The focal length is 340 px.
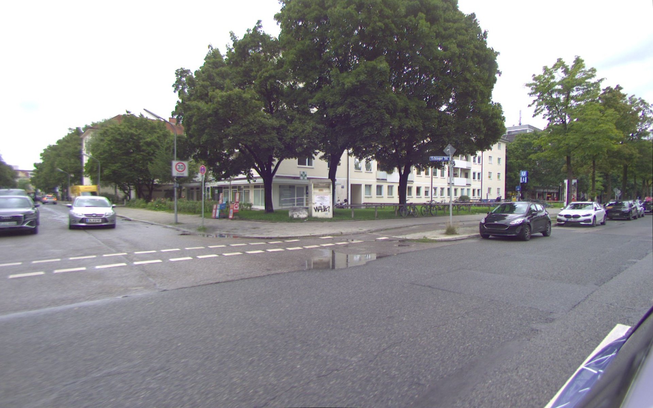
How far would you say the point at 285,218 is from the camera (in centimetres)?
1817

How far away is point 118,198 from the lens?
205 ft

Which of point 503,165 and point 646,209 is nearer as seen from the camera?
point 646,209

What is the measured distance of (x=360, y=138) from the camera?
17205mm

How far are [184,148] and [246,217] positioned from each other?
6.42 m

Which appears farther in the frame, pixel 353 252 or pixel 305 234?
pixel 305 234

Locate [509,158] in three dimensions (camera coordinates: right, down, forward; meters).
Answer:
(39.55, -8.40, 71.31)

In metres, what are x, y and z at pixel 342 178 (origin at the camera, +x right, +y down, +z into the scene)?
(2.34, -2.36, 38.40)

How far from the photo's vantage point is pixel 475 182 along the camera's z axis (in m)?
59.8

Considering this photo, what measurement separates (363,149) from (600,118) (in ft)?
54.7

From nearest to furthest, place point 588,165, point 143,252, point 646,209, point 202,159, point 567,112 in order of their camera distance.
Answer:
1. point 143,252
2. point 202,159
3. point 567,112
4. point 646,209
5. point 588,165

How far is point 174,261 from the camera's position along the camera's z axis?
26.5ft

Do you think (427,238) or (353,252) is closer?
(353,252)

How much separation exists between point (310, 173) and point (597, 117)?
23836 millimetres

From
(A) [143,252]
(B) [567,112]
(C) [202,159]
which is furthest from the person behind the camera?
(B) [567,112]

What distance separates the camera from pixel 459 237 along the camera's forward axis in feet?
43.3

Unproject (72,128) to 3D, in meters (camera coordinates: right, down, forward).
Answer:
(-55.31, -15.24, 74.91)

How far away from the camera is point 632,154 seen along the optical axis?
34039 millimetres

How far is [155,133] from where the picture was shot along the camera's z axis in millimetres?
43657

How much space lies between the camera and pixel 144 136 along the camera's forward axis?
4292 centimetres

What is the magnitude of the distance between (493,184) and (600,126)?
4395 centimetres

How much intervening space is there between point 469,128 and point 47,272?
66.0 ft

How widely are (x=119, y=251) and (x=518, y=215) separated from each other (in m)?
13.5
